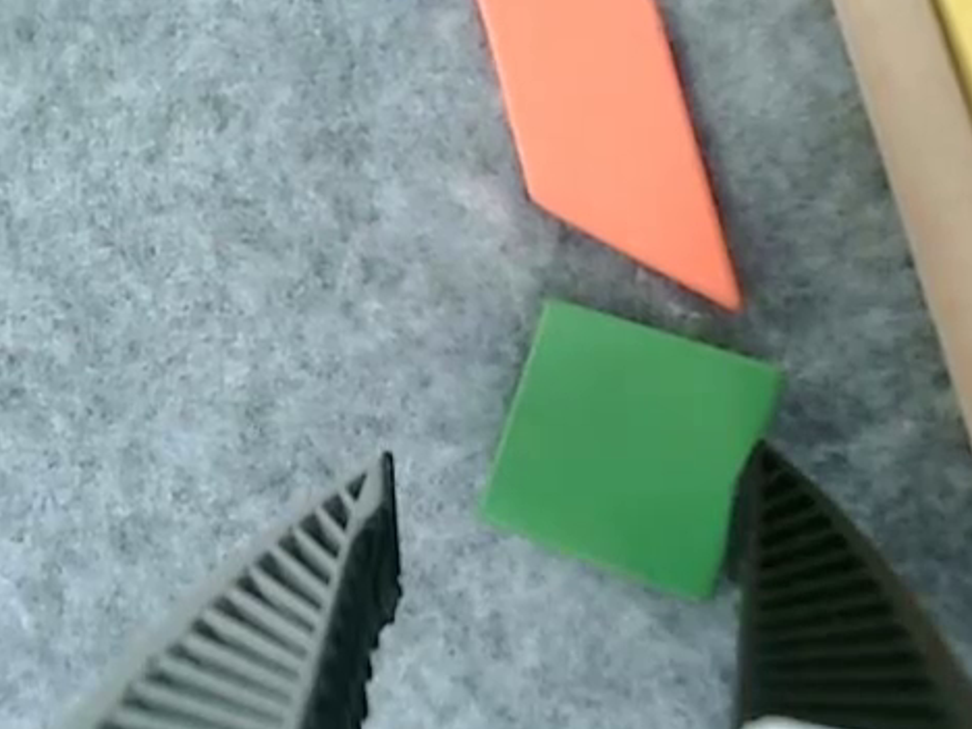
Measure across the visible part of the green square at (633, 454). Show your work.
Physical size ≈ 3.5 cm
Opposite edges: (600, 566), (670, 336)
Size in pixels = sqrt((670 - 600)^2 + (566 - 336)^2) = 240 px
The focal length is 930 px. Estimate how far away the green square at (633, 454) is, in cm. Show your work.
Distance from the camera = focal length * physical size / size in pixels = 930 * 3.5 / 240 = 13.6 cm
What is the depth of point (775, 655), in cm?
9.2
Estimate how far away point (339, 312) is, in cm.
15.8
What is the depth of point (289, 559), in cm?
10.2
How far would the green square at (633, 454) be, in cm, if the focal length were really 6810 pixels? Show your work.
Distance from the camera = focal length * physical size / size in pixels = 6810 * 3.5 / 240 = 99.3 cm
